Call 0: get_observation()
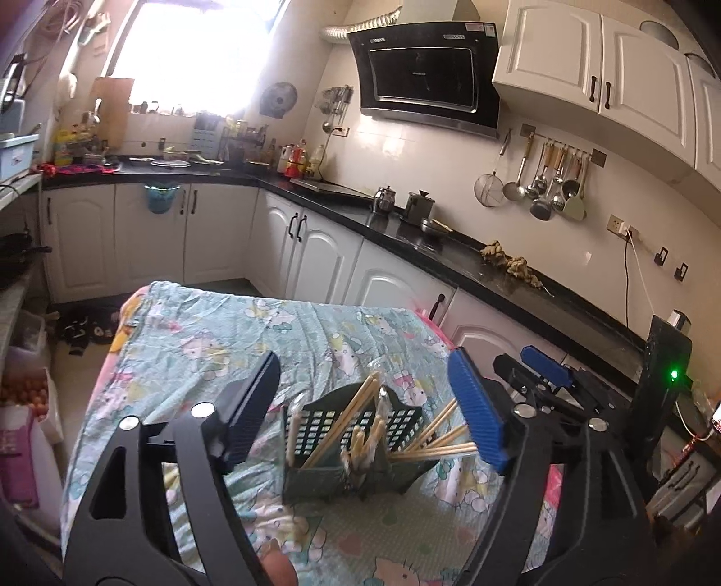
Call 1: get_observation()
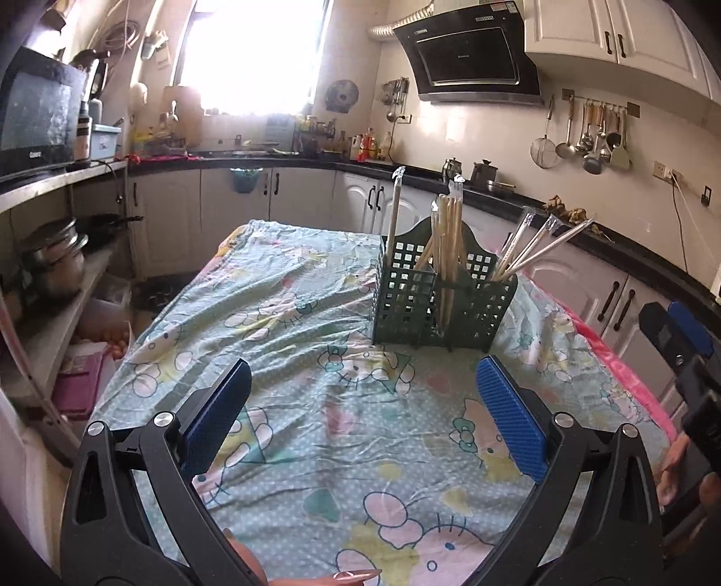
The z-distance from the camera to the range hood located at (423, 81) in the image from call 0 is 1111 millimeters.
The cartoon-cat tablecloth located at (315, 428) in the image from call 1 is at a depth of 221 millimeters.
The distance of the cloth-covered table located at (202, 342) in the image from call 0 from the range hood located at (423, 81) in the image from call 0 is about 1468 millimeters.
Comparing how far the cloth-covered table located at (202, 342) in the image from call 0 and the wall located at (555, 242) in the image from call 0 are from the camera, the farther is the wall.
